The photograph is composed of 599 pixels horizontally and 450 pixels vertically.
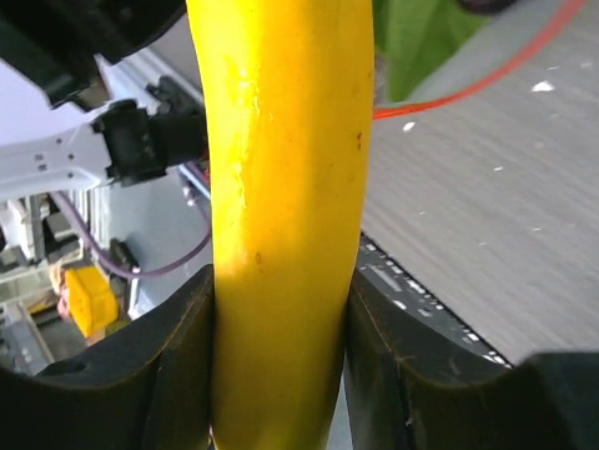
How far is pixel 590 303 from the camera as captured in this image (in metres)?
0.334

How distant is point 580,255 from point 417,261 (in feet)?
0.438

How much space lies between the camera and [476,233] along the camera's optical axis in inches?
15.02

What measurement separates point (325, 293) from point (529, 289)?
11.82 inches

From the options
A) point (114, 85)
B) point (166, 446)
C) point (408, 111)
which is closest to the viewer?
point (166, 446)

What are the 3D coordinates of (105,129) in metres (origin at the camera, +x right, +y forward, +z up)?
(-0.201, 0.498, 0.099)

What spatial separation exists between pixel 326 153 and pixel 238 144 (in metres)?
0.018

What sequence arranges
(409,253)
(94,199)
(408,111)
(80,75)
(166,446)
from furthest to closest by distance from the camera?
(94,199) > (409,253) > (408,111) > (80,75) > (166,446)

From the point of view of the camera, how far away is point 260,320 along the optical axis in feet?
0.366

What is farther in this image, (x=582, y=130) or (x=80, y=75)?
(x=582, y=130)

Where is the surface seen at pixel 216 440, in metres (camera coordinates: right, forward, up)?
(-0.021, 0.124, -0.054)

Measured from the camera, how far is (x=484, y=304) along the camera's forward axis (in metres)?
0.394

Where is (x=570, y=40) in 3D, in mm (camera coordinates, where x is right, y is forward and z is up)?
(163, 294, 111)

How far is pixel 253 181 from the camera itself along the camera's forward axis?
0.337ft

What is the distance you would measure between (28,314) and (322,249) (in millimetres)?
4548

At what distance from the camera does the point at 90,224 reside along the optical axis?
1.025 metres

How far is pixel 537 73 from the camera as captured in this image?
31.3 cm

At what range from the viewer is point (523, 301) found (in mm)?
370

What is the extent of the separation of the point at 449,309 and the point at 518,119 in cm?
17.1

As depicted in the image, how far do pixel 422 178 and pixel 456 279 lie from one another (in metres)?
0.088

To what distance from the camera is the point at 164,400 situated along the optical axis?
0.072 m

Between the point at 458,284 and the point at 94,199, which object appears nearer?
the point at 458,284

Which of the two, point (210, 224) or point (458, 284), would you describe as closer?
point (458, 284)
